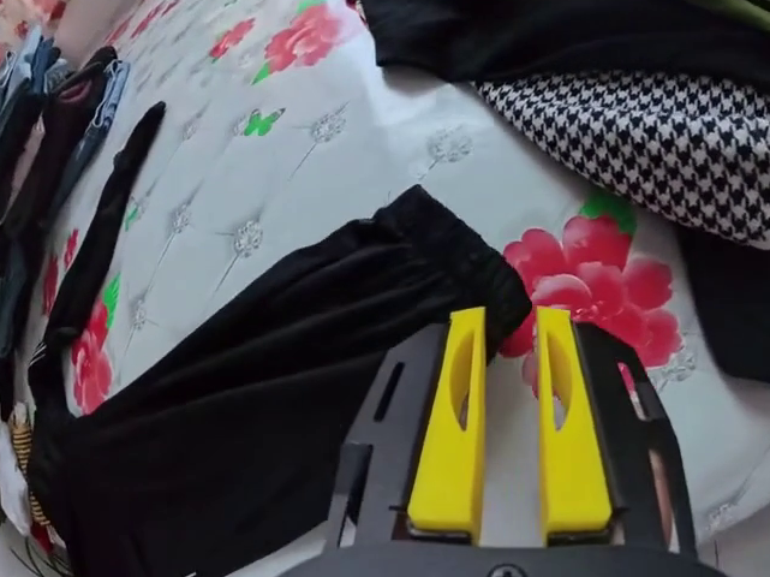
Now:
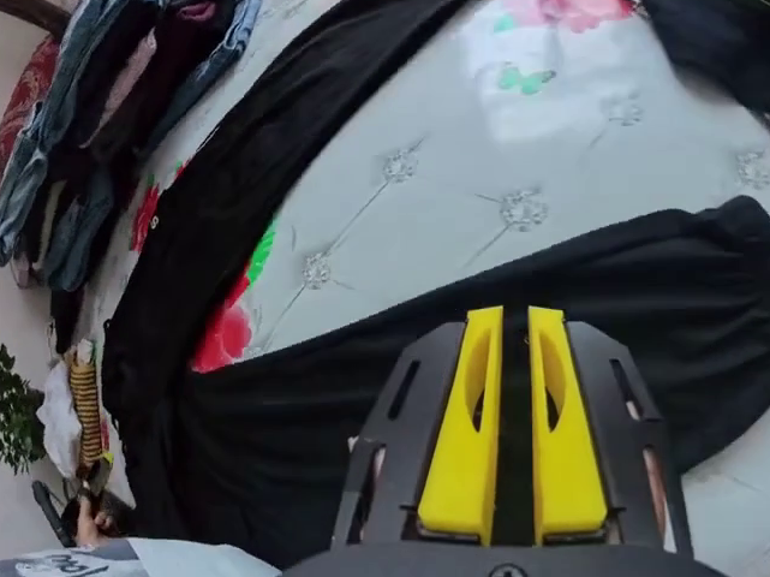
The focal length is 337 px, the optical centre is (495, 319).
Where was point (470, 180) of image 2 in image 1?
[217, 222]
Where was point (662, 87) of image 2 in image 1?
[367, 93]
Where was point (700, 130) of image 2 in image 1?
[396, 123]
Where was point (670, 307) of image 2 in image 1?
[342, 299]
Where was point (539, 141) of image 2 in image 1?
[262, 175]
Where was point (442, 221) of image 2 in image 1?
[200, 260]
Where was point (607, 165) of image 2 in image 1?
[307, 182]
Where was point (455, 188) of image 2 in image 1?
[209, 230]
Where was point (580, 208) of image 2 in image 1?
[283, 227]
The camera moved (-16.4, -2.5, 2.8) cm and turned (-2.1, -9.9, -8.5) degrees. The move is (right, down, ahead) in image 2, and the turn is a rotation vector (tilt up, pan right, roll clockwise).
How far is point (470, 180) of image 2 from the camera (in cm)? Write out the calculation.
Same point in image 1: (217, 222)
Lens distortion: too large to triangulate
Depth ≈ 23.1 cm
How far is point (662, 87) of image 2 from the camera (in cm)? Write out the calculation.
Same point in image 1: (367, 93)
Lens distortion: too large to triangulate
Depth ≈ 20.7 cm
